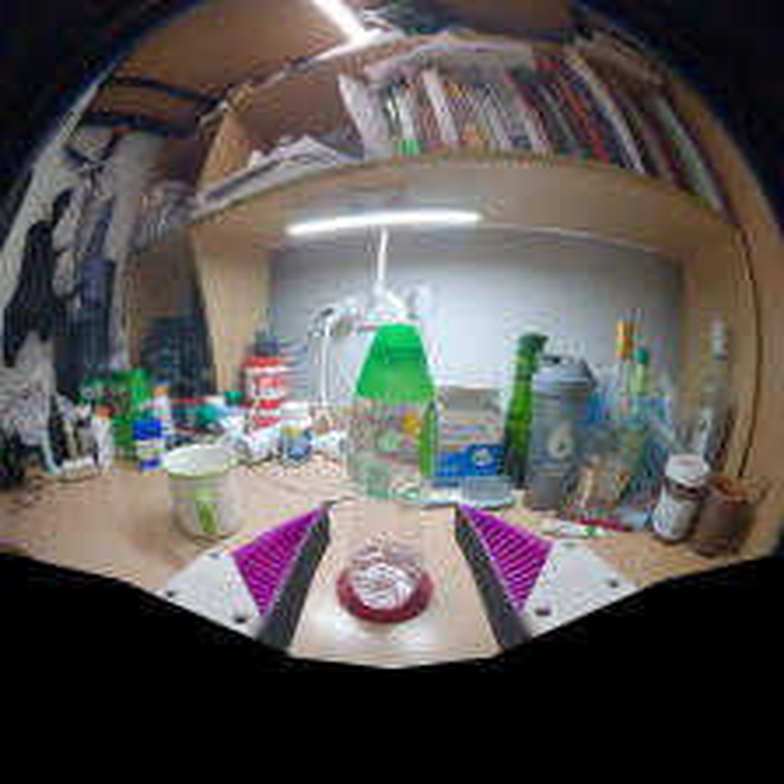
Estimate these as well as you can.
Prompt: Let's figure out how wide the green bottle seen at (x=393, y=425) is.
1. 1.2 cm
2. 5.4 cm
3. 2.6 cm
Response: 2. 5.4 cm

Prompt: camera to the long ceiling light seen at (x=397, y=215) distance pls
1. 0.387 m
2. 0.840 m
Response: 1. 0.387 m

